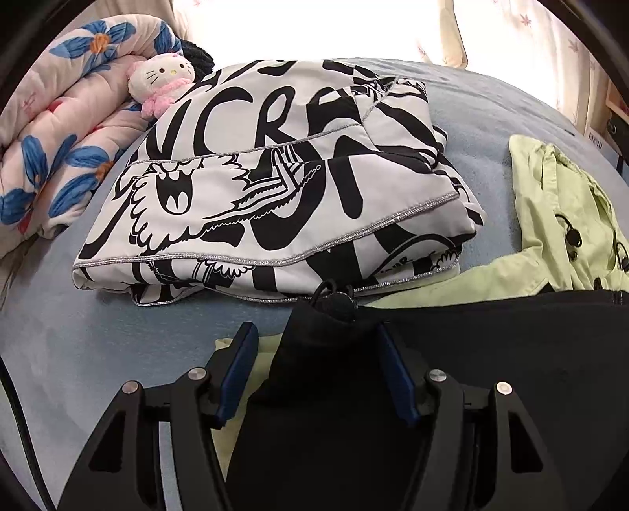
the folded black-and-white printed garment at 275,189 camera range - 15.1 cm
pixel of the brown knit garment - not in this picture
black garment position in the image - 452,354
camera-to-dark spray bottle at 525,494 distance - not in this picture
